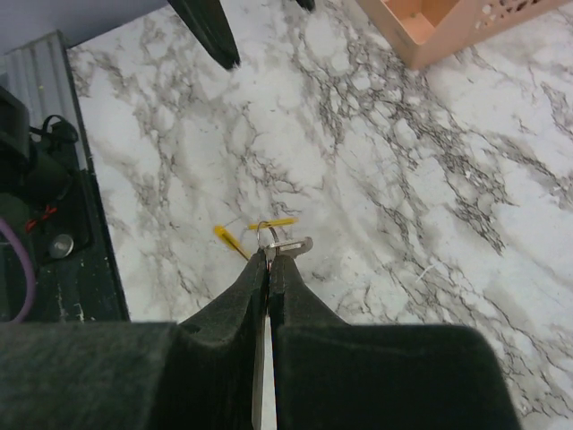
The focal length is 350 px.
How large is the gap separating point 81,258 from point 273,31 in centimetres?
39.0

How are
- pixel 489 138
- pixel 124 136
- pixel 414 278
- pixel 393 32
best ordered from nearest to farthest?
pixel 414 278 → pixel 489 138 → pixel 393 32 → pixel 124 136

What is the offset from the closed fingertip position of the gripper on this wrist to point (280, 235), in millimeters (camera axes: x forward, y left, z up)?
(237, 1, -2)

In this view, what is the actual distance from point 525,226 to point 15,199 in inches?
23.71

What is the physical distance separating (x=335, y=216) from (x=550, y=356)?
0.232m

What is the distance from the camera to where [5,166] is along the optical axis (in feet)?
1.145

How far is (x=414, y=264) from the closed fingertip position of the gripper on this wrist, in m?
0.246

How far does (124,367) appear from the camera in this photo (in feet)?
0.102

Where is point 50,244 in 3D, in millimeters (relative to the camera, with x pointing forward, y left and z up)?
(418, 285, -33)

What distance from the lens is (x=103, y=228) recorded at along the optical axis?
424mm

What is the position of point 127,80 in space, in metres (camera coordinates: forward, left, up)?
(0.504, 0.231, 0.197)

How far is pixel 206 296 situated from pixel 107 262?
130 millimetres

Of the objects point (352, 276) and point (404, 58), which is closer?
point (352, 276)

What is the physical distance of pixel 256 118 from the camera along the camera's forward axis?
1.463 feet

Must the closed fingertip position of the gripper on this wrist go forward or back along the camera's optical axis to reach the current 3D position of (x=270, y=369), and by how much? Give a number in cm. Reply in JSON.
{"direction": "back", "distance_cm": 10.1}

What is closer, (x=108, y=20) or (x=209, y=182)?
(x=209, y=182)

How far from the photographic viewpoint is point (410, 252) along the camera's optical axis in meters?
0.358

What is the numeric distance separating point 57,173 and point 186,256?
193 millimetres

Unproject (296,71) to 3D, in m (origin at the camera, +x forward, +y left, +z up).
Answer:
(0.464, -0.011, 0.192)

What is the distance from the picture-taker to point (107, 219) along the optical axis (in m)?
0.425

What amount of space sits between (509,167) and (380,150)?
0.137m

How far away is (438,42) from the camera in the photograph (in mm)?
407

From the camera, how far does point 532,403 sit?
0.298 metres

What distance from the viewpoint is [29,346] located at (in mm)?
32

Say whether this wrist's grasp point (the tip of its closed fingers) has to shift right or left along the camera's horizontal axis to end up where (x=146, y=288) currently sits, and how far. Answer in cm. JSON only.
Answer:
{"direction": "left", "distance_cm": 14.9}

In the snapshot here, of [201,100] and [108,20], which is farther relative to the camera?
[108,20]

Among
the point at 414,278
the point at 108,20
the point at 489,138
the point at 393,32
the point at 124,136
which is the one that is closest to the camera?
the point at 414,278
